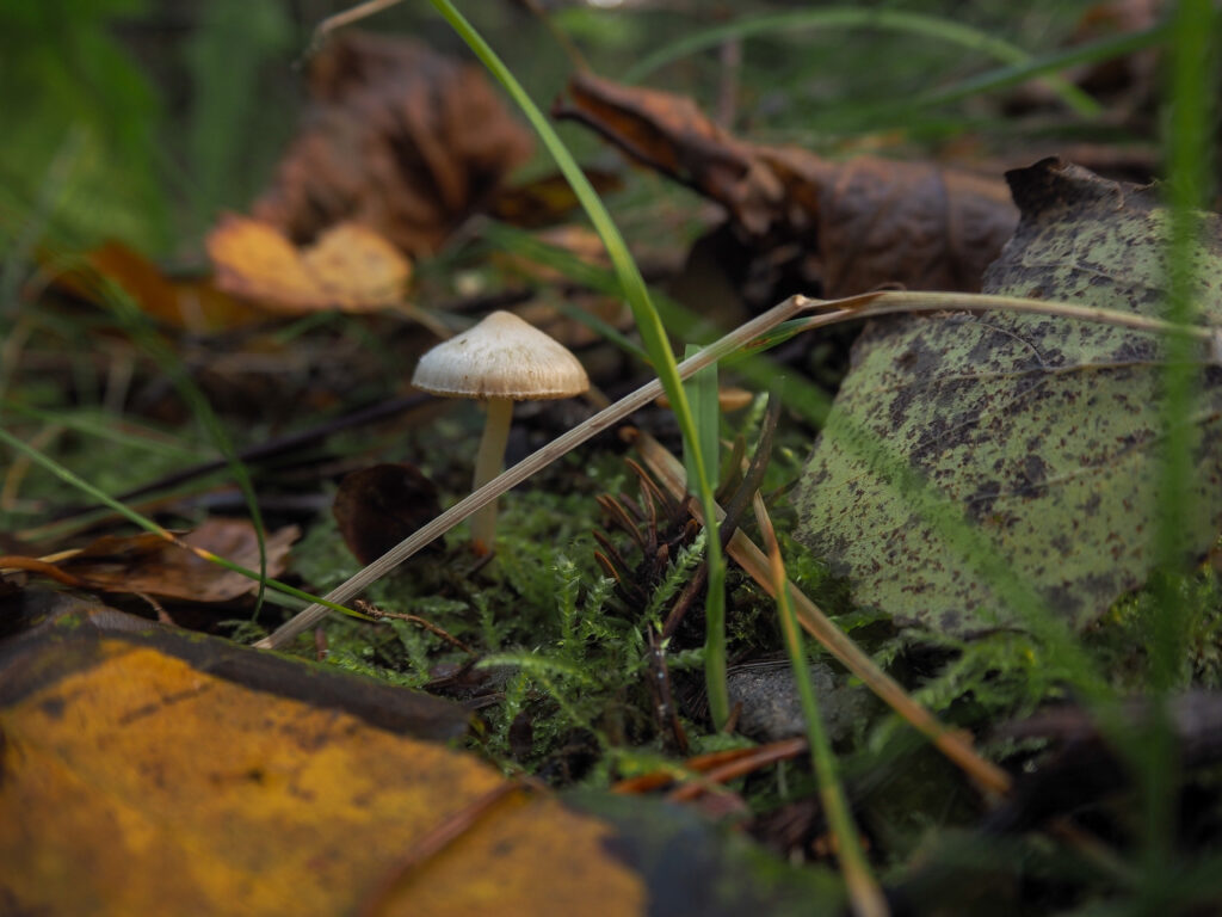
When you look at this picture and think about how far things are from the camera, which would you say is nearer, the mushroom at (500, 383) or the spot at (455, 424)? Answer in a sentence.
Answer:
Measured from the camera, the closer of the mushroom at (500, 383) and the spot at (455, 424) is the mushroom at (500, 383).
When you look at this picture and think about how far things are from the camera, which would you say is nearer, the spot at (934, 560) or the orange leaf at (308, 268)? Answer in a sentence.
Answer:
Measured from the camera, the closer of the spot at (934, 560) and the orange leaf at (308, 268) is the spot at (934, 560).
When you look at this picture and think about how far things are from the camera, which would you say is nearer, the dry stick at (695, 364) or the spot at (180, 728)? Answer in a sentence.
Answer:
Measured from the camera, the closer of the dry stick at (695, 364) and the spot at (180, 728) is the spot at (180, 728).
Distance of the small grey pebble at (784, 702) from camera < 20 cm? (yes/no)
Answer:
yes
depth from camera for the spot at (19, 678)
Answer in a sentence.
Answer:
The spot at (19, 678) appears at a camera distance of 114 mm.
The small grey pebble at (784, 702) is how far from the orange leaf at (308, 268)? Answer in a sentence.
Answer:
distance from the orange leaf at (308, 268) to the small grey pebble at (784, 702) is roughly 168 mm
